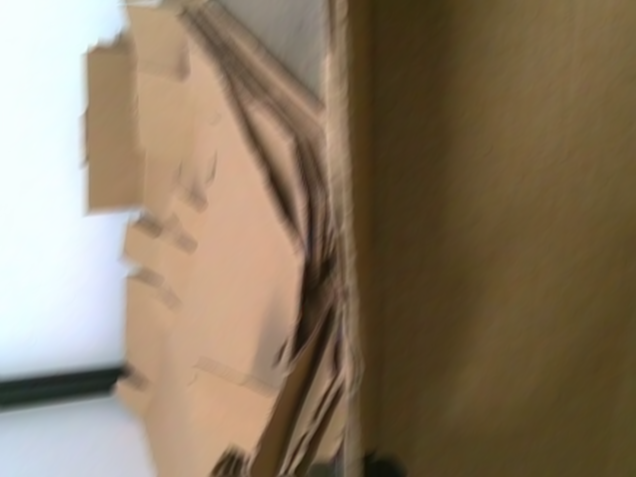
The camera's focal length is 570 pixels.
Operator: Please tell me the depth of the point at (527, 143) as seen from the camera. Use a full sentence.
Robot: The point at (527, 143) has a depth from the camera of 124 mm.
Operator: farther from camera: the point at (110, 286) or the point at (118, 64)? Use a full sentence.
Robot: Between the point at (110, 286) and the point at (118, 64), the object deeper in the scene is the point at (110, 286).
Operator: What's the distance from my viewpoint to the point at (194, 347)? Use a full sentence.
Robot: The photo places the point at (194, 347) at a depth of 542 mm.
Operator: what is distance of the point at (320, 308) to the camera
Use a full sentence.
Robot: The z-distance from the camera to the point at (320, 308) is 298 mm.
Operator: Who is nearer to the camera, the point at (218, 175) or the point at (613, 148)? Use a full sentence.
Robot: Comparing the point at (218, 175) with the point at (613, 148), the nearer to the camera is the point at (613, 148).
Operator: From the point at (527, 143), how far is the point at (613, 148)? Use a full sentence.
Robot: The point at (527, 143) and the point at (613, 148) sit about 21 mm from each other.
